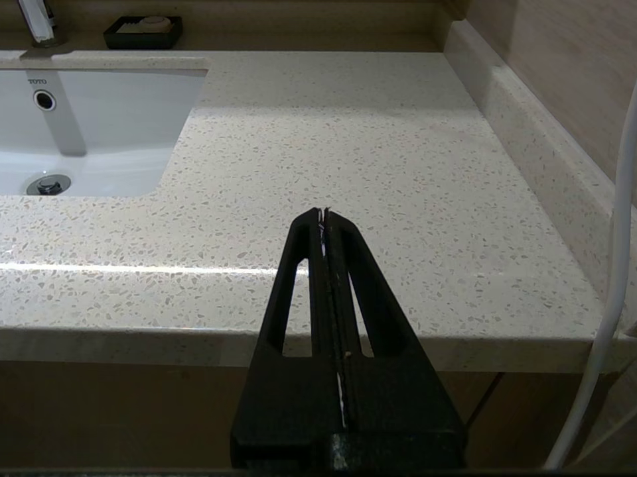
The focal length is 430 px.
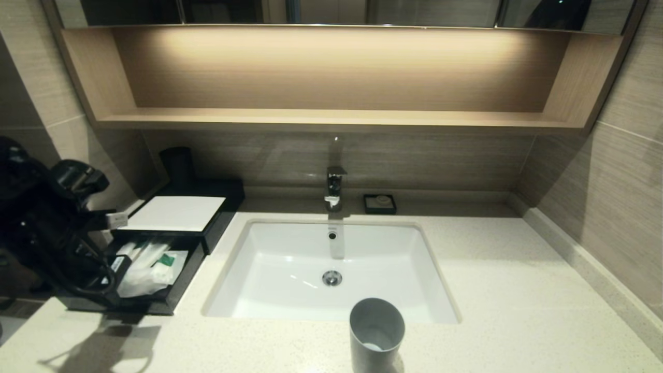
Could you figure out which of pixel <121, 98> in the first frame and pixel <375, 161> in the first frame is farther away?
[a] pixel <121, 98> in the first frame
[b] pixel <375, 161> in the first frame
a
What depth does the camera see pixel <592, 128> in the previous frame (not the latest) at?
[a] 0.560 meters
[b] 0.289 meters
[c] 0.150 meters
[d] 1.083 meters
b
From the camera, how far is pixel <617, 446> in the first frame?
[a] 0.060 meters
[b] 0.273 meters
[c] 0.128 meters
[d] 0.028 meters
b
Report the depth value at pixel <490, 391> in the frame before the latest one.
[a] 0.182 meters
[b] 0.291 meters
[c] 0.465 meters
b
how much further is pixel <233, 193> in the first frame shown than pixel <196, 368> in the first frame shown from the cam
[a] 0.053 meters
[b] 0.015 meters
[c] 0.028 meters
a
